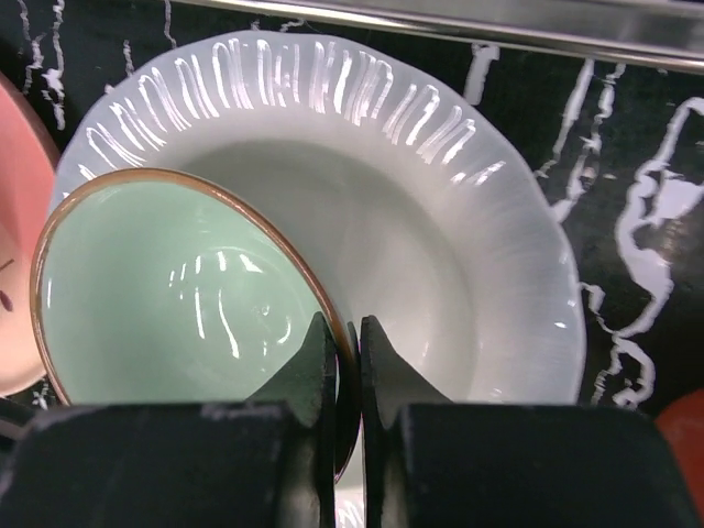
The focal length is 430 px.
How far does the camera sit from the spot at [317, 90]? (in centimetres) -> 13.2
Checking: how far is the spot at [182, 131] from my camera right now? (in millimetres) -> 150
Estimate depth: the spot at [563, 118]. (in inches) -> 6.0
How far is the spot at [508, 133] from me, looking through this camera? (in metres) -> 0.157
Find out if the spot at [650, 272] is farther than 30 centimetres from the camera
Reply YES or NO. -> NO.
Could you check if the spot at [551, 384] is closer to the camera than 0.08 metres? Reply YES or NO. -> NO.
